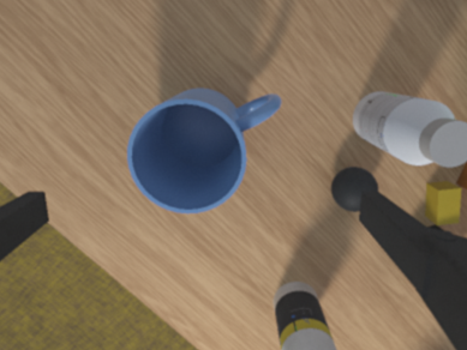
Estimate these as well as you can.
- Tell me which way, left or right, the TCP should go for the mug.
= left
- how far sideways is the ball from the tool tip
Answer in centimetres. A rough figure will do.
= right: 12
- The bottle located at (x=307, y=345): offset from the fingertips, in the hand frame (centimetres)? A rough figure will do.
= right: 7 / down: 18 / forward: 13
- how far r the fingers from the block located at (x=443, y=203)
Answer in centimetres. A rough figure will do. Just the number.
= 30
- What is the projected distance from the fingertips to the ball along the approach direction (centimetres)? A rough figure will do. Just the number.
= 17
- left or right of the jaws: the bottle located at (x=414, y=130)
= right
